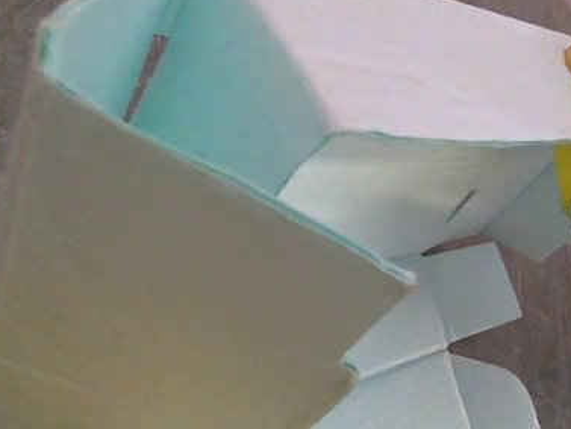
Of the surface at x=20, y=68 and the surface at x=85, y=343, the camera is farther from the surface at x=20, y=68.
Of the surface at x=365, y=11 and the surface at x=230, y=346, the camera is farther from the surface at x=365, y=11.
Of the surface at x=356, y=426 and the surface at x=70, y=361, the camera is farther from the surface at x=356, y=426.
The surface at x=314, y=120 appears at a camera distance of 0.08 m.
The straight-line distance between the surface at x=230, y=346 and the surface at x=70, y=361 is 0.02 m.
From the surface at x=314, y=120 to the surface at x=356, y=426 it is 0.15 m.
